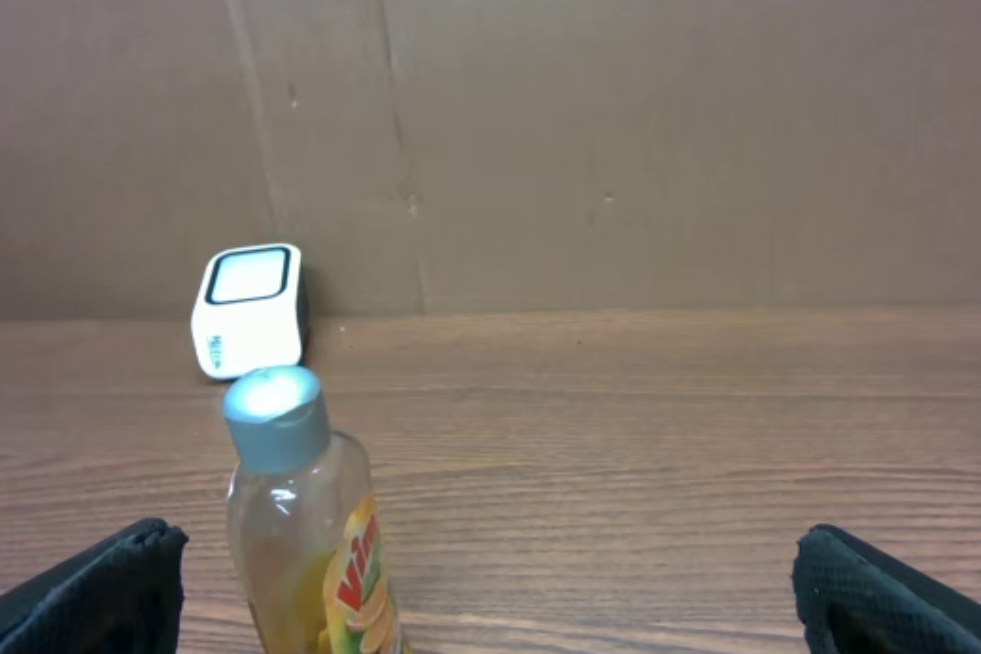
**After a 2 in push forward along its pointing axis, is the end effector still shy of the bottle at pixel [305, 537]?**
Yes

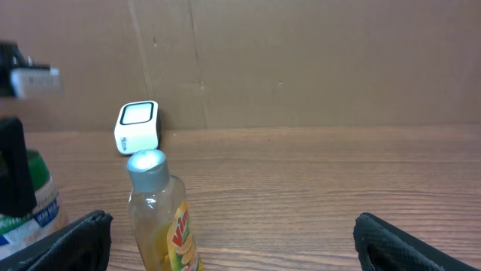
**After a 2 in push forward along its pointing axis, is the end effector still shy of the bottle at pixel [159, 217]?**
Yes

